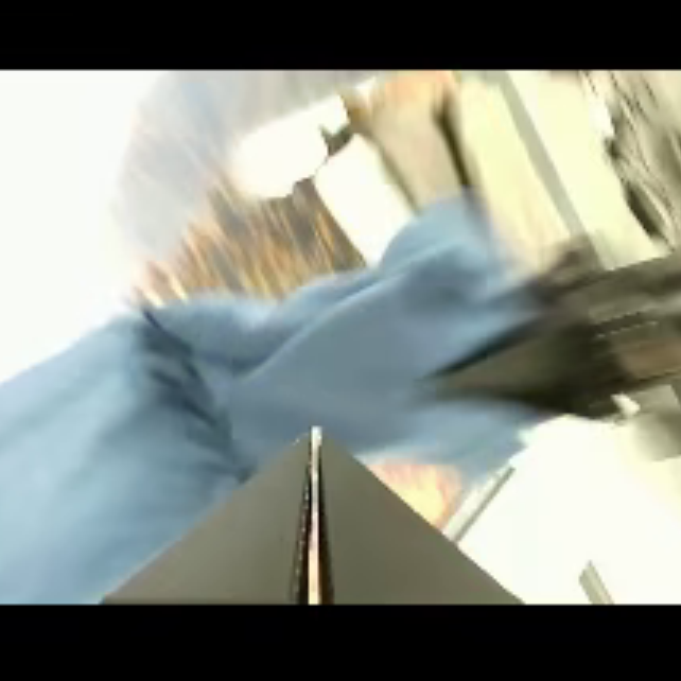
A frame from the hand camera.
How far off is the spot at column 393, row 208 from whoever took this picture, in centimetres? 76.0 centimetres
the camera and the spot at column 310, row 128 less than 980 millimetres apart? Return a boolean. true
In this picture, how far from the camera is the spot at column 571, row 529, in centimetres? 85.0 centimetres
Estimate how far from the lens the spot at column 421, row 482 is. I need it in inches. 29.1 inches
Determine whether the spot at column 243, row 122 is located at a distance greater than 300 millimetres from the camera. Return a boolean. true
